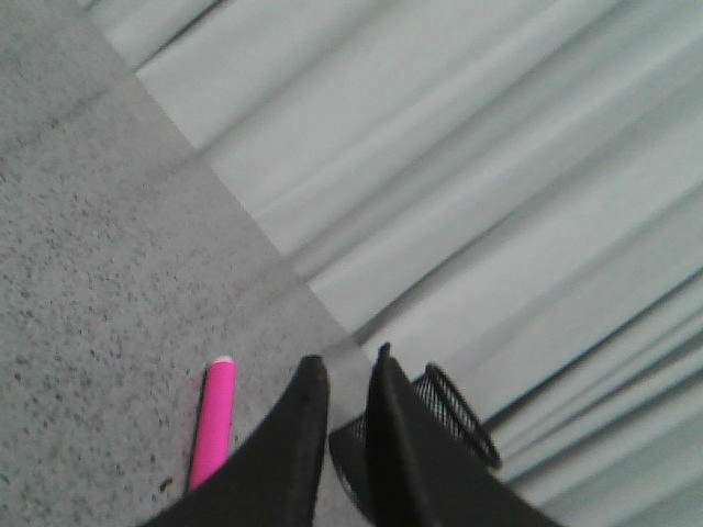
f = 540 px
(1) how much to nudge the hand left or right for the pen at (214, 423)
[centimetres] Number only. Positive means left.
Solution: 6.6
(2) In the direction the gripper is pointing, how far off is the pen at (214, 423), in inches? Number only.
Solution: 4.9
